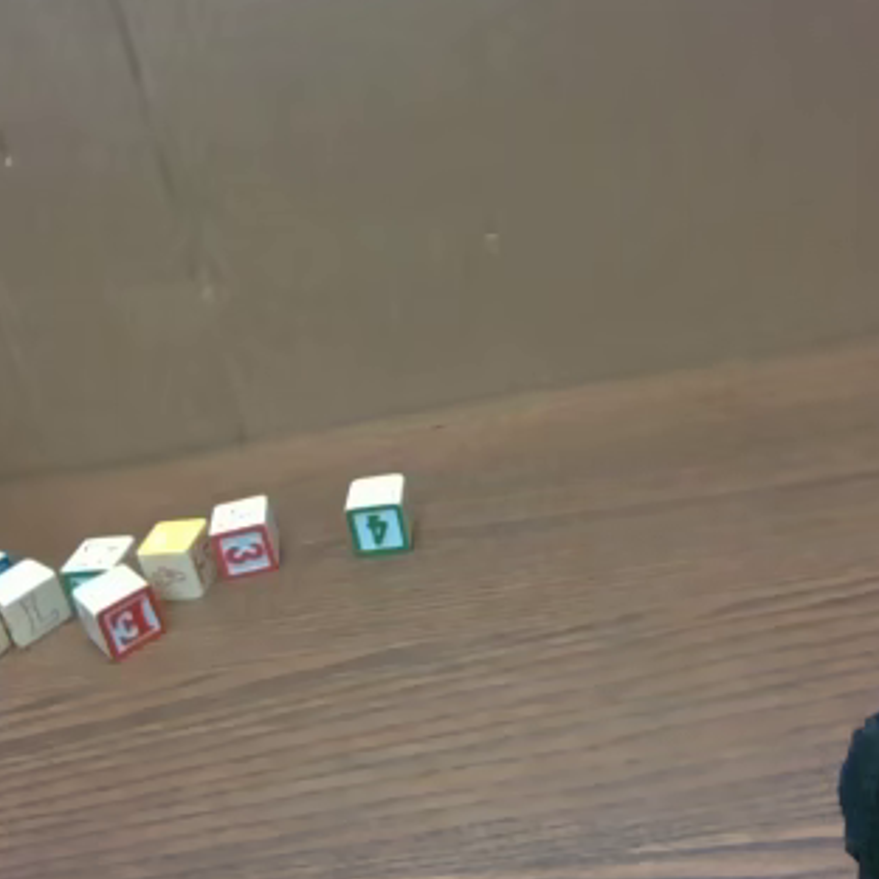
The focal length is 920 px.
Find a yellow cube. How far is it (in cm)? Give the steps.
Location: (170, 553)
Endpoints: (169, 523), (182, 601)
Apparent size = √((182 − 169)² + (601 − 523)²) = 79 px
True size ≈ 4.1 cm
Distance = focal length × true size / apparent size = 920 × 4.1 / 79 = 47.7 cm
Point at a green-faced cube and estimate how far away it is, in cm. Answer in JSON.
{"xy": [378, 514], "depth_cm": 47.5}
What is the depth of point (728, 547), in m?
0.43
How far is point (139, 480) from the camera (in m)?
0.63
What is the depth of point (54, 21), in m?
0.54
